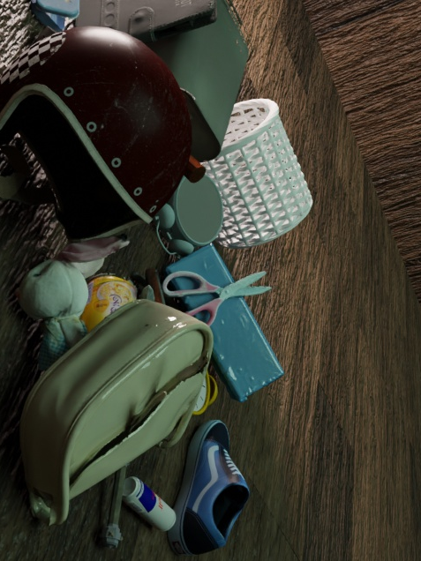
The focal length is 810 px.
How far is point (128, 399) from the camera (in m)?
0.766
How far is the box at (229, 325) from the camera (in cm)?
125.9
